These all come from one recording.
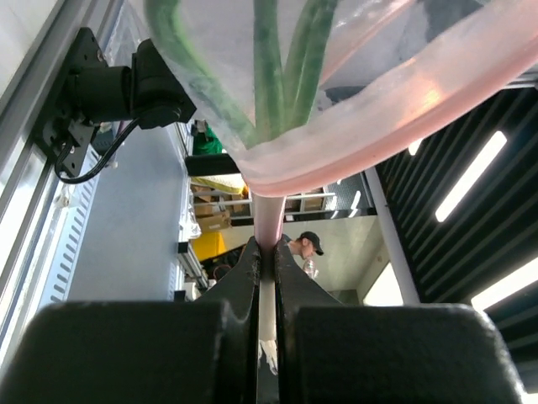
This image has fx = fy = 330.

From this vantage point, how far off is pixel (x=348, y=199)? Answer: 4.504 m.
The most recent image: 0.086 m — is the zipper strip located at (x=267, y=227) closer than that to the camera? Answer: No.
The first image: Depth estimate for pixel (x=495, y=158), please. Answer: 2.561 m.
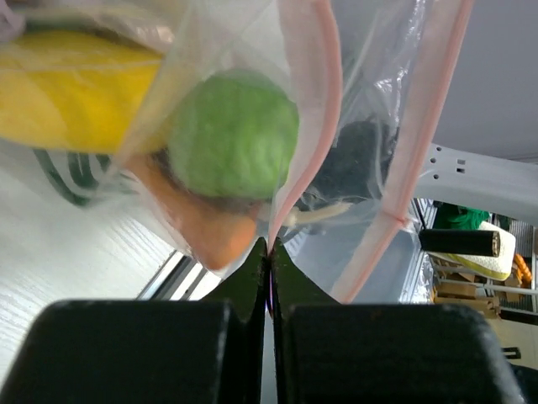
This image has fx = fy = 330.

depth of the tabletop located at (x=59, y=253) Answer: 0.254 m.
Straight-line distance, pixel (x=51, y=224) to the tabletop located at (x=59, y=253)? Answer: 0.024 m.
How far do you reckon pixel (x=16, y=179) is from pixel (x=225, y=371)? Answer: 0.266 m.
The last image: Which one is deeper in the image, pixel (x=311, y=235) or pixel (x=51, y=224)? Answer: Pixel (x=311, y=235).
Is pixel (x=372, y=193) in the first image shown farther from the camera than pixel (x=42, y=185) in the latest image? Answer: Yes.
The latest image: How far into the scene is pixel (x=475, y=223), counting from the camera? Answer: 1.241 m.
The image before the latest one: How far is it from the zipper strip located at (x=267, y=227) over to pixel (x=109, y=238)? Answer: 0.404 m.
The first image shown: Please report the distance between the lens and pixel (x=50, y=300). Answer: 0.315 m.
